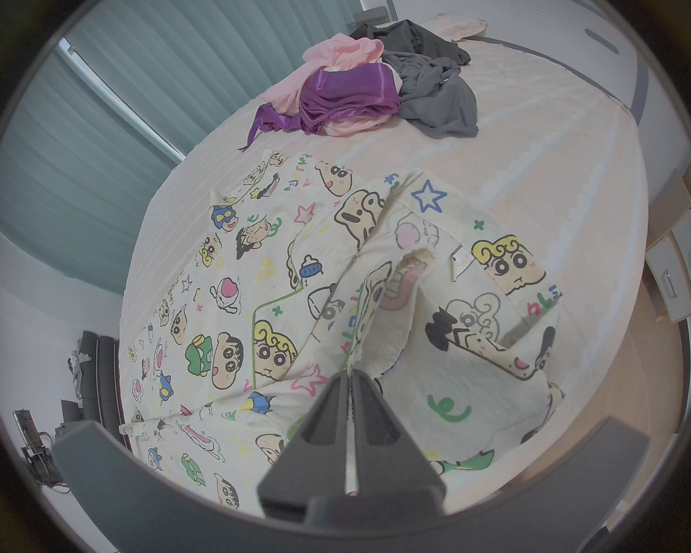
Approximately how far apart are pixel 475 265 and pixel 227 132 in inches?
33.58

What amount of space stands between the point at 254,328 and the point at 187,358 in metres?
0.143

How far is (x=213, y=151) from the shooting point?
1.525ft

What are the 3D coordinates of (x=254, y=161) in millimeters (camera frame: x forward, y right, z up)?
(292, -169, 218)

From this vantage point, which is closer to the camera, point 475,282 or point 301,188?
point 475,282

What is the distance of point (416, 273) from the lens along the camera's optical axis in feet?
0.376

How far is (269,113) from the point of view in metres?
0.289

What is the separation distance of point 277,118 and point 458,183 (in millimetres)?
361

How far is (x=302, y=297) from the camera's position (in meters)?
0.146

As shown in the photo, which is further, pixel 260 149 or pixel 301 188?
pixel 260 149

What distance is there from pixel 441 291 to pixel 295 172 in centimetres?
18.3

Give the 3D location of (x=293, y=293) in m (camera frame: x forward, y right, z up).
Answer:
(0.149, -0.042, -0.014)

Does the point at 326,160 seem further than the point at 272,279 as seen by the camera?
Yes

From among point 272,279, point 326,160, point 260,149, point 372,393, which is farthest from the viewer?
point 260,149

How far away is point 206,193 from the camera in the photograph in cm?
32.7

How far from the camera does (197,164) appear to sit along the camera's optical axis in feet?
1.633

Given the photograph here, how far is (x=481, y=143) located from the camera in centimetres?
15.0

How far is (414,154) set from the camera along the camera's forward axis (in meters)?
0.170

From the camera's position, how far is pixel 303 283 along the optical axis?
14.7cm

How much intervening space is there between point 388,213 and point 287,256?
0.321 feet

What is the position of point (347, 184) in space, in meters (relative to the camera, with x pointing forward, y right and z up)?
(0.167, 0.003, 0.089)

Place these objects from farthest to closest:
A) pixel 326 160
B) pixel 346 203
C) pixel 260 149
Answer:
pixel 260 149, pixel 326 160, pixel 346 203

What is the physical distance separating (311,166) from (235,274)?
143 millimetres
